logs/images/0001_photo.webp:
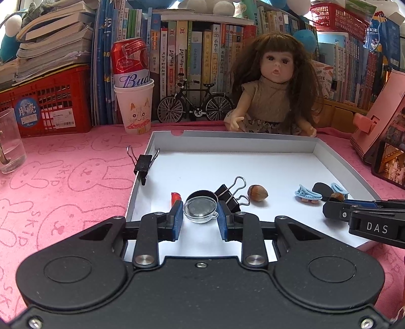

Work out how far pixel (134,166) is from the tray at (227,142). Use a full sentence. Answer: Measured point to point, pixel (134,166) and the tray at (227,142) are 14.7 centimetres apart.
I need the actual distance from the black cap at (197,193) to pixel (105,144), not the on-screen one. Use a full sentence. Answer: Taking depth into account, the black cap at (197,193) and pixel (105,144) are 21.3 centimetres apart.
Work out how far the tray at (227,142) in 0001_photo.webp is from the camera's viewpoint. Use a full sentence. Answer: The distance from the camera to the tray at (227,142) in 0001_photo.webp is 29.6 centimetres.
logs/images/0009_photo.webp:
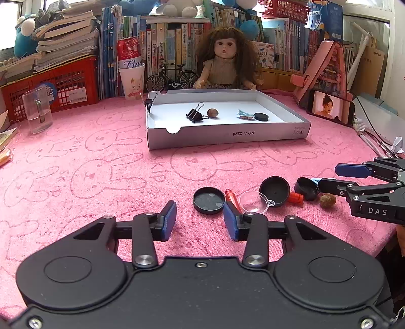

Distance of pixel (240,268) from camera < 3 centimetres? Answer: No
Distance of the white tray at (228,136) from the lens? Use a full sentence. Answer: The white tray at (228,136) is at a depth of 28.9 centimetres.
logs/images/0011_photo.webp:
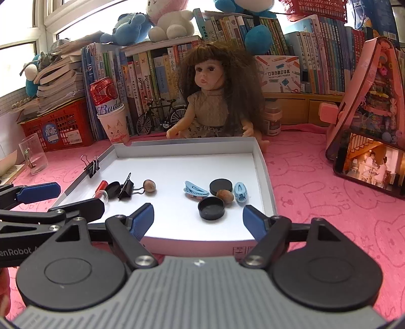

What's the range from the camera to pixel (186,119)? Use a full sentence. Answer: Relative to the camera, pixel (186,119) sits at a depth of 41.1 centimetres.
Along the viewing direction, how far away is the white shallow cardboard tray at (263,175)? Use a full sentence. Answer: Relative to the camera, the white shallow cardboard tray at (263,175) sits at a depth of 25.6 centimetres.
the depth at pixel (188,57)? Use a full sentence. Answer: Looking through the camera, pixel (188,57) is about 34.7 centimetres away.
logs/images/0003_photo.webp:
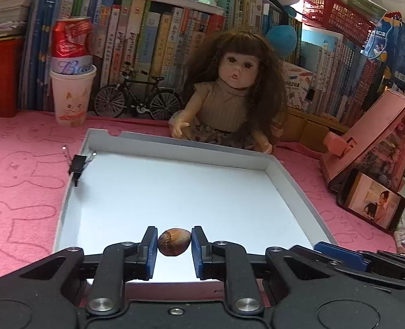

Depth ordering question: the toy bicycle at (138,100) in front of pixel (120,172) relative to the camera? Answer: No
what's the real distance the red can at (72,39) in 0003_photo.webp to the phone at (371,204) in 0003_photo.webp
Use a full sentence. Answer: The distance of the red can at (72,39) in 0003_photo.webp from the phone at (371,204) in 0003_photo.webp is about 58.6 centimetres.
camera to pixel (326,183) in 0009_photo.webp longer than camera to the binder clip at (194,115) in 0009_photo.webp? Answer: No
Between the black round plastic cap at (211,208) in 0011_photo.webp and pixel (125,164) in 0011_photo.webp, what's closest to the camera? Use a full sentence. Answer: Between the black round plastic cap at (211,208) in 0011_photo.webp and pixel (125,164) in 0011_photo.webp, the one that comes first in depth is the black round plastic cap at (211,208) in 0011_photo.webp.
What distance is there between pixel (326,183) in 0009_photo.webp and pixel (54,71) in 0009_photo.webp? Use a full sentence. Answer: As the crow flies, pixel (326,183) in 0009_photo.webp to pixel (54,71) in 0009_photo.webp is 68.2 centimetres.
